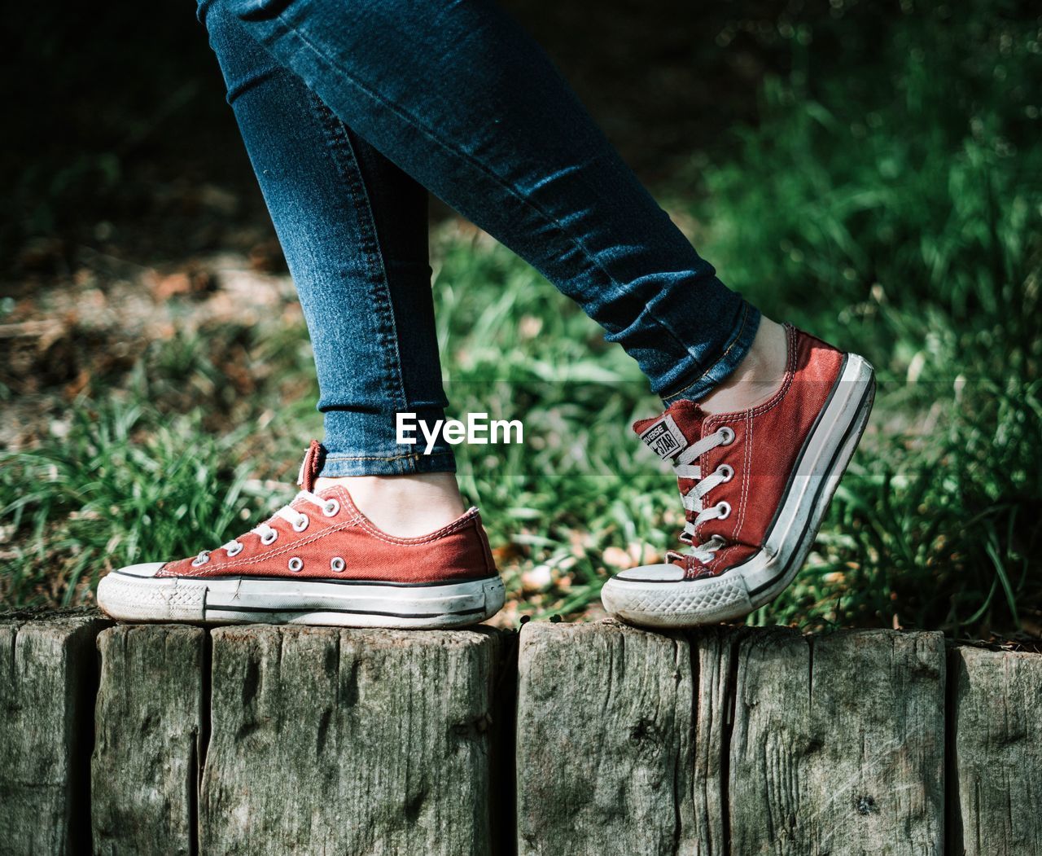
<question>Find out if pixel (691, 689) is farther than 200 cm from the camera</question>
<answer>no</answer>
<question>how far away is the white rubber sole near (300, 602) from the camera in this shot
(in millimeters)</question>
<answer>Looks like 936 mm.</answer>
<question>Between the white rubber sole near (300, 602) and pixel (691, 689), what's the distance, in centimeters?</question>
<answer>25.9 cm</answer>
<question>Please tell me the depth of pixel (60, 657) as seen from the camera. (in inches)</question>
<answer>Pixel (60, 657) sits about 36.0 in away.</answer>
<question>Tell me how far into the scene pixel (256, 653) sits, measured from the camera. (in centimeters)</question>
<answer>Roughly 90.9 cm from the viewpoint.</answer>
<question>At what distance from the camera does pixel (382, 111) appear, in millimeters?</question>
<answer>830 mm or so.</answer>
